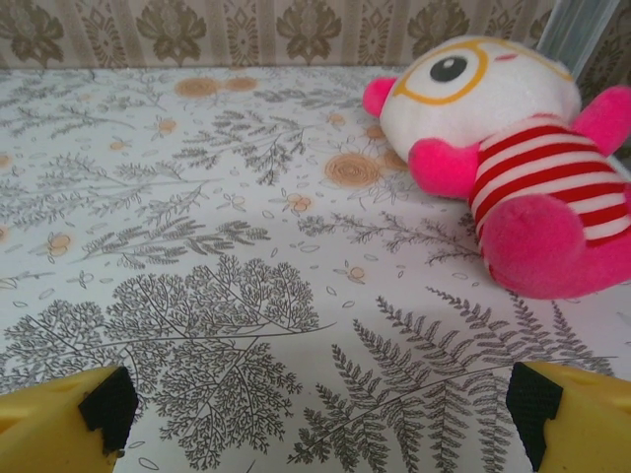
[request] How far across, left or right, is the doll at <513, 148> from the jaws, in centimeters? Tell me briefly.
[reply] 10.2 centimeters right or so.
[request] In camera terms, does the TCP go up or down to point at the doll at <513, 148>? Tell me briefly.
[reply] Nudge it up.
[request] Robot, how far forward along the gripper's axis is the doll at <513, 148> from your fingertips, in centimeters? Tell me briefly.
[reply] I'd say 13.0 centimeters.
